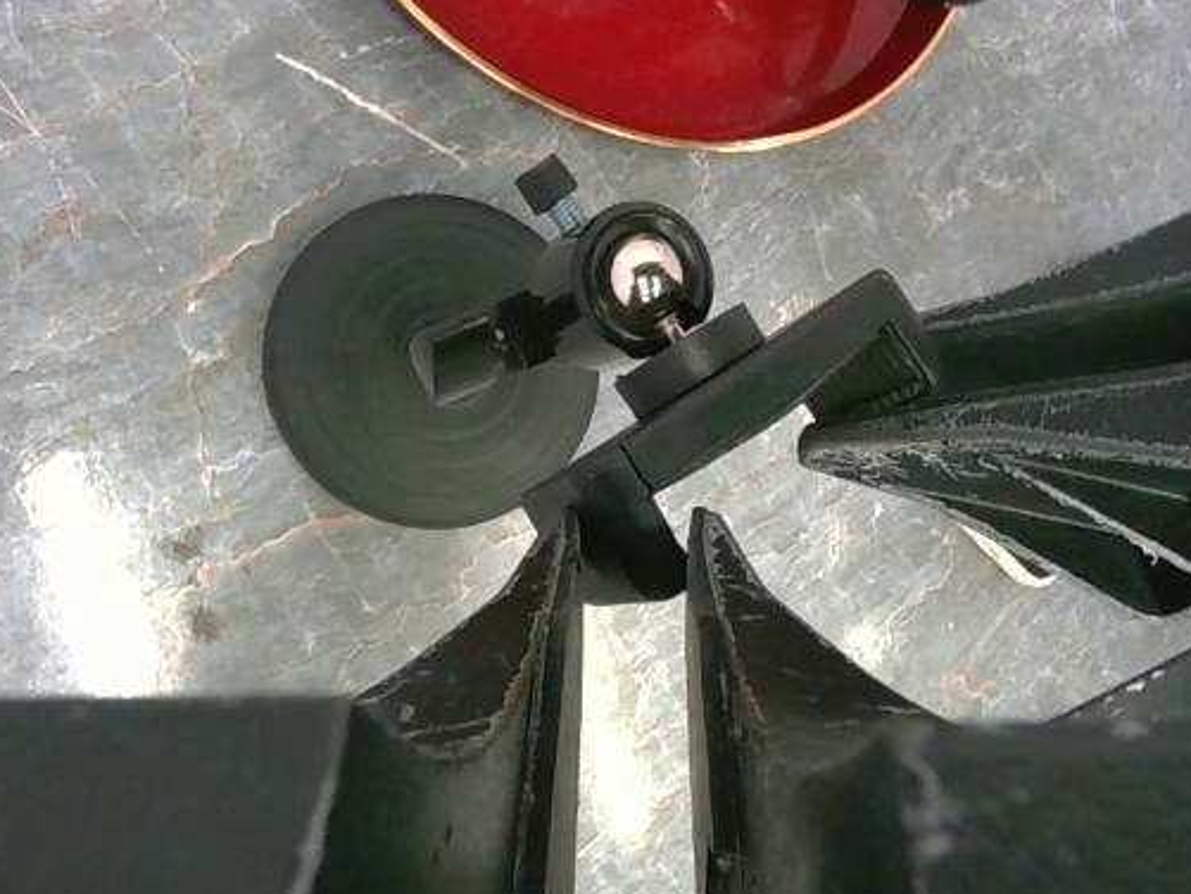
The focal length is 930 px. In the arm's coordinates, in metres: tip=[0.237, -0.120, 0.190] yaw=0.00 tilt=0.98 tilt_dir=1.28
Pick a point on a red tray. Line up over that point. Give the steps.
Red tray: at (669, 8)
Where the gripper would land: (637, 533)
Error right in the picture ≈ 0.089 m
Error up in the picture ≈ 0.184 m
Picture right, in the arm's axes = (cos(yaw), sin(yaw)) = (cos(0.00), sin(0.00)) = (1.000, 0.000)
Picture up, in the arm's axes = (-sin(yaw), cos(yaw)) = (0.000, 1.000)
Move = error right · picture right + error up · picture up = 0.089 · (1.000, 0.000) + 0.184 · (0.000, 1.000) = (0.089, 0.184) m
Goal = tip + move = (0.237, -0.120) + (0.089, 0.184) = (0.326, 0.064) m
Distance to move = √(0.089² + 0.184²) = 0.204 m
Lined up before moving (within 0.02 m)? 0.204 ≥ 0.02, so no
